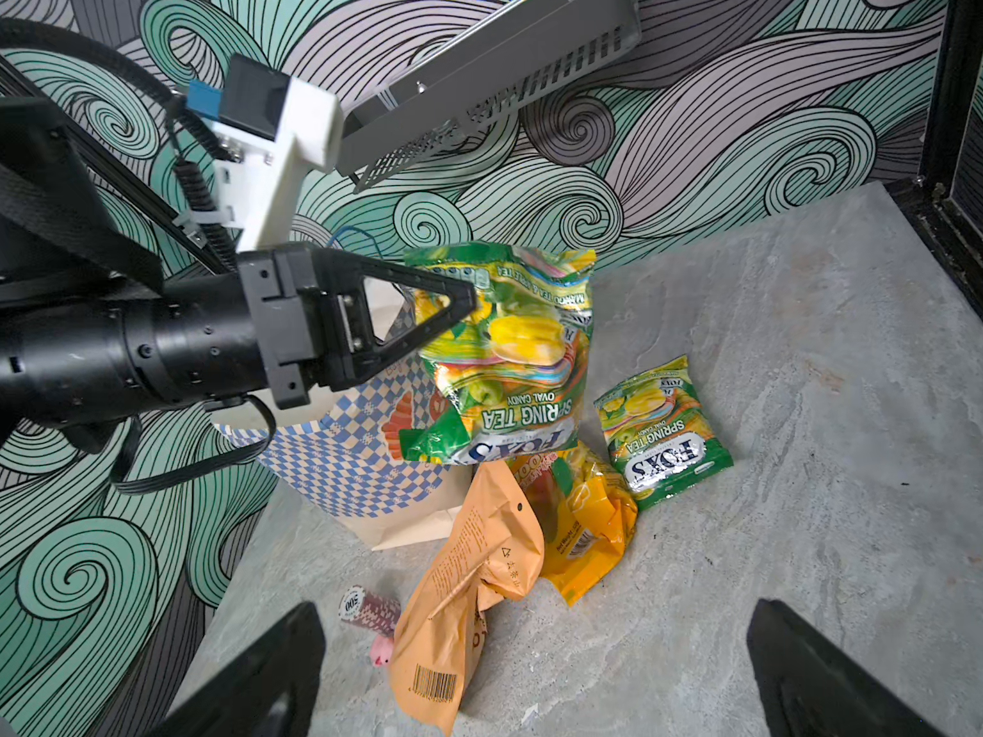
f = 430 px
Input: Depth estimate for the tan pouch near (489, 558), please. Give it in cm. Answer in JSON.
Output: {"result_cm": 41.4}
Input: Tell me how much farther the gripper must advance to line up with the yellow bag near (579, 497). Give it in cm. Answer in JSON.
Output: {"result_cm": 31.2}
Input: Does the tan pouch near (489, 558) lie on the left-hand or right-hand side of the gripper? Answer in JSON.
Output: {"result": "left"}
Input: Which side of the fingers is the yellow bag near (579, 497) on, and how far over in cm? Answer in JSON. Positive means right.
Output: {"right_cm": 5.4}
